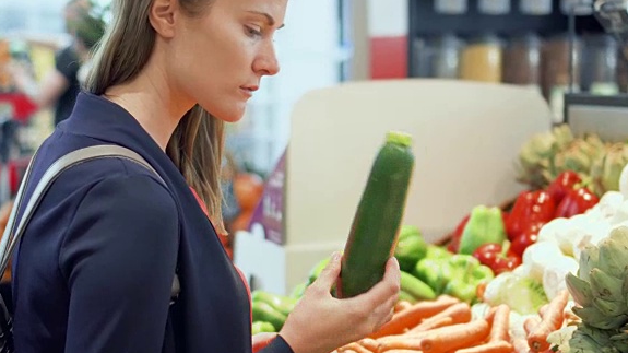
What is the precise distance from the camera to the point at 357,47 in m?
6.77

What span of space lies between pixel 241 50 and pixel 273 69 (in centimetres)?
7

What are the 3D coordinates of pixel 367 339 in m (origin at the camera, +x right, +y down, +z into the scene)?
(0.12, 0.37, 2.37)

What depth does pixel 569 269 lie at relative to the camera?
96.1 inches

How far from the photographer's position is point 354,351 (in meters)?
2.27

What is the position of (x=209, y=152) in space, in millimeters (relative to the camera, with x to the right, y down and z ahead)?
(-185, -42, 1828)

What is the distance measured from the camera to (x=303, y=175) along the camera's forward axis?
3483 millimetres

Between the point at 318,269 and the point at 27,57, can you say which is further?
the point at 27,57

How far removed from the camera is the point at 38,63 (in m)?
5.97

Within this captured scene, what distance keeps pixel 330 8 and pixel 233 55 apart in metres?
5.74

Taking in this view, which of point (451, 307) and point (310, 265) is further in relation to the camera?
point (310, 265)

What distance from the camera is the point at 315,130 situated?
138 inches

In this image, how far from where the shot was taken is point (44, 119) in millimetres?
5947

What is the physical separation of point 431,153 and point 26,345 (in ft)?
7.72

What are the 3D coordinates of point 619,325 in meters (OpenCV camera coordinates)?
(0.50, 0.24, 1.70)

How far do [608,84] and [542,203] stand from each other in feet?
8.21

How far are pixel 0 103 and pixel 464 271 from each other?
12.4ft

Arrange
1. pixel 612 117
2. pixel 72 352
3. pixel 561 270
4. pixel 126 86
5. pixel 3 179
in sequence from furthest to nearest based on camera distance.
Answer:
pixel 3 179 > pixel 612 117 > pixel 561 270 > pixel 126 86 > pixel 72 352

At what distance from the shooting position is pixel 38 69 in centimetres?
596

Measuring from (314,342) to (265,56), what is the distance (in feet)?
1.35

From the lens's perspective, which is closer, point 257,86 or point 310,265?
point 257,86

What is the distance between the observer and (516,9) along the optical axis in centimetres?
607

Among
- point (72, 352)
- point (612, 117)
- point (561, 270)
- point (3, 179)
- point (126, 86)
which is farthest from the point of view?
point (3, 179)
